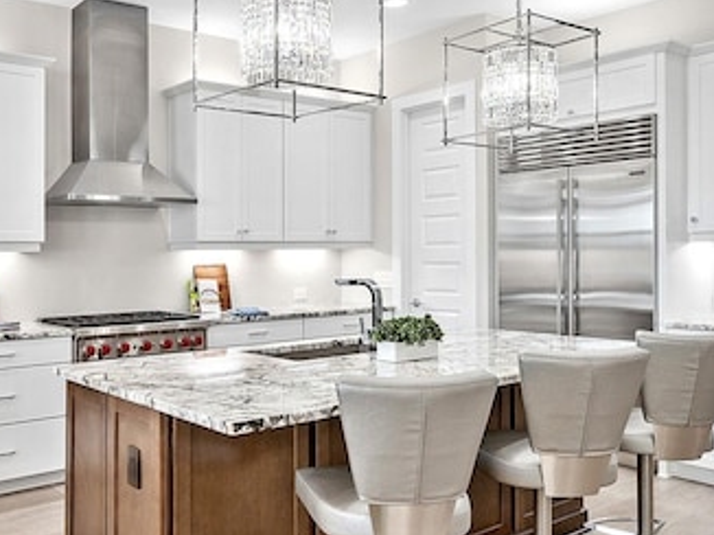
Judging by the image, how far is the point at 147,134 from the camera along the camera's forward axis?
5340 mm

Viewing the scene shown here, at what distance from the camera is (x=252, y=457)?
254 cm

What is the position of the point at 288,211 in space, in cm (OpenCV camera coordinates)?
(-55, -44, 608)

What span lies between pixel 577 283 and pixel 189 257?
8.99 ft

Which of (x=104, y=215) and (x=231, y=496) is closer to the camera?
(x=231, y=496)

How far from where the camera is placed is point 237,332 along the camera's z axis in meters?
5.32

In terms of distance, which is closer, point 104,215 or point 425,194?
point 104,215

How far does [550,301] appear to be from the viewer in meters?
5.62

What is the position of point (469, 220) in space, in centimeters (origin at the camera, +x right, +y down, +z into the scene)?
(80, -35, 595)

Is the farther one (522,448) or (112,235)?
(112,235)

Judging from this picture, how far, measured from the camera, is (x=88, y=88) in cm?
499

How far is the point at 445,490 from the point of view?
2.16 meters

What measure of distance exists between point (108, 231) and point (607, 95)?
11.3ft

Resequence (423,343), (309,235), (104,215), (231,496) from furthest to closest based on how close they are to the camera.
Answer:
(309,235) > (104,215) > (423,343) > (231,496)

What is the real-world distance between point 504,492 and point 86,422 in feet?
6.17

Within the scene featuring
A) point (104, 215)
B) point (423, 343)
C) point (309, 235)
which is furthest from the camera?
point (309, 235)

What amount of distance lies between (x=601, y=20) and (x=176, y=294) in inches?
143

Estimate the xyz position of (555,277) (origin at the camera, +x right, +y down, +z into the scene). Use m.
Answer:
(1.31, 0.07, 5.60)

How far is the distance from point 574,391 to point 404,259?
3.96m

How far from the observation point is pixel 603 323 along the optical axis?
5.41 meters

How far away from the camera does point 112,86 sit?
5074 mm

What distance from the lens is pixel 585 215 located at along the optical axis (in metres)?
5.47

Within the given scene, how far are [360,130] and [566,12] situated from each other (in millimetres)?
1747
